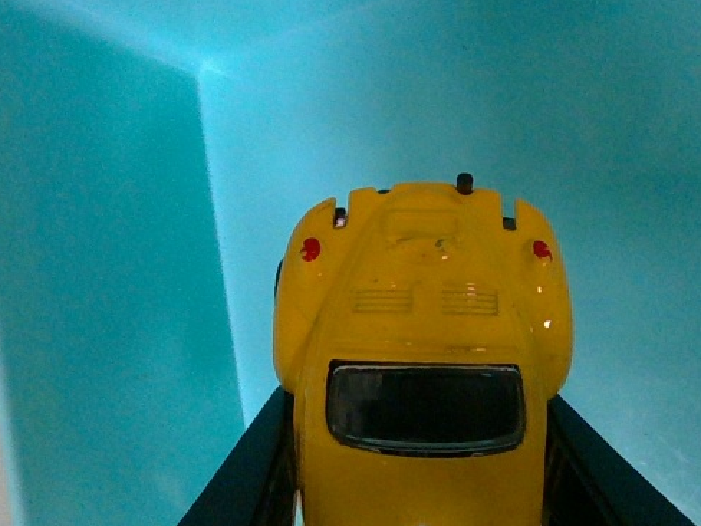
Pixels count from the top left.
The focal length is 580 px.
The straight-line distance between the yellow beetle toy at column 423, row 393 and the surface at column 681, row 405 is 0.154 m.
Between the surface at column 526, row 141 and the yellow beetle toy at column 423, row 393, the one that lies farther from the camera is the surface at column 526, row 141.
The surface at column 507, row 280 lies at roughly 0.078 m from the camera.
